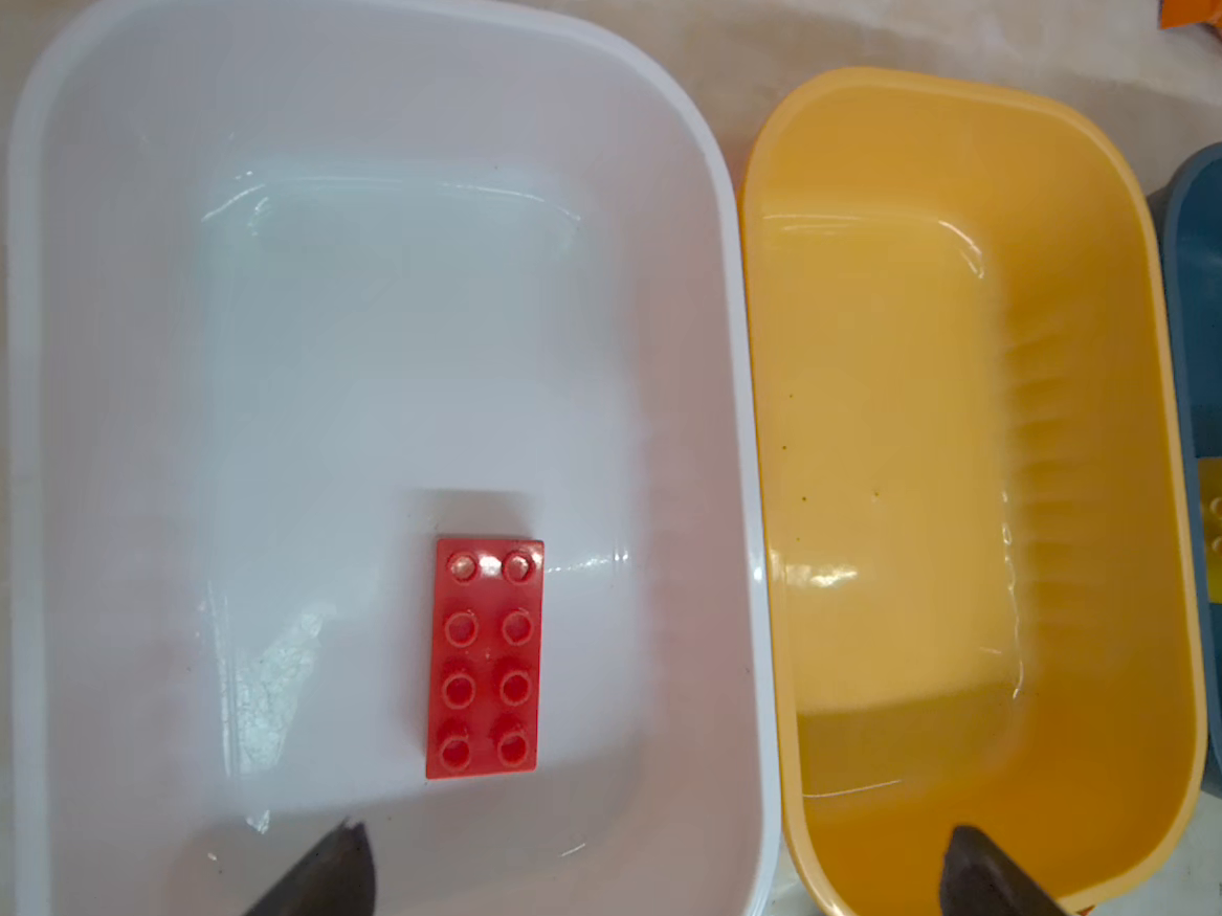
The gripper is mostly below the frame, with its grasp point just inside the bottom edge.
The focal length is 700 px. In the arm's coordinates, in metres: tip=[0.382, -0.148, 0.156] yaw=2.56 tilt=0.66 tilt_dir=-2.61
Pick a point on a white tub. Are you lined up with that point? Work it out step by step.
White tub: pixel (380, 316)
Where the gripper would land, going straight down: (519, 692)
Offset right in the picture ≈ -0.042 m
Offset up in the picture ≈ 0.108 m
Picture right, in the arm's axes = (cos(yaw), sin(yaw)) = (cos(2.56), sin(2.56)) = (-0.836, 0.549)
Picture up, in the arm's axes = (-sin(yaw), cos(yaw)) = (-0.549, -0.836)
Move = offset right * picture right + offset up * picture up = -0.042 * (-0.836, 0.549) + 0.108 * (-0.549, -0.836) = (-0.024, -0.113) m
Target = tip + move = (0.382, -0.148) + (-0.024, -0.113) = (0.358, -0.261) m
Length of the move = sqrt((-0.024)^2 + (-0.113)^2) = 0.116 m
Lined up (within 0.02 m)? 0.116 >= 0.02, so no
